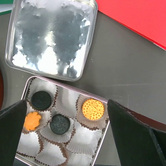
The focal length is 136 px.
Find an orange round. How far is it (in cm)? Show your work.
Location: (93, 109)
Edges: (82, 106), (103, 113)
Apparent size = √((103 - 82)² + (113 - 106)²) = 22 px
True size ≈ 4.8 cm
Distance = focal length × true size / apparent size = 136 × 4.8 / 22 = 29.7 cm
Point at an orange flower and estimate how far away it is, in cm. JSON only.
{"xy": [32, 121], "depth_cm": 30.8}
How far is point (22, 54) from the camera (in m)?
0.318
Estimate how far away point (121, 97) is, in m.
0.296
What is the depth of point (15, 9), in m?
0.303
